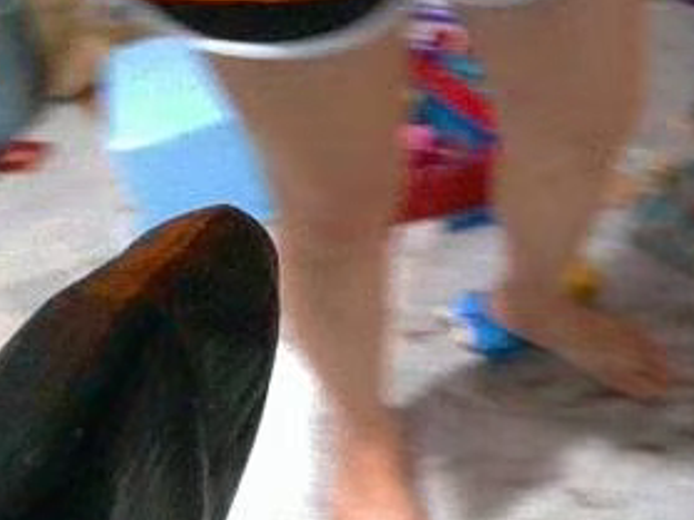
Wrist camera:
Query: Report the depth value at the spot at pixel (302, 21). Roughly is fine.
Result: About 58 cm.
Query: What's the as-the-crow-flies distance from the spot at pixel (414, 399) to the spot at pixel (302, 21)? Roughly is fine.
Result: About 59 cm.
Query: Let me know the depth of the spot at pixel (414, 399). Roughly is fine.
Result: About 109 cm.
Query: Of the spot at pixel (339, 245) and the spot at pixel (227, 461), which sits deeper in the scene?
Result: The spot at pixel (339, 245).
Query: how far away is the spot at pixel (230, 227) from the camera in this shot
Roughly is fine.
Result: About 10 cm.
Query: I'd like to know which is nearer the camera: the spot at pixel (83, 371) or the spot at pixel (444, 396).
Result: The spot at pixel (83, 371).
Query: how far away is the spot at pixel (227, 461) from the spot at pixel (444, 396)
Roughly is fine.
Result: About 100 cm.
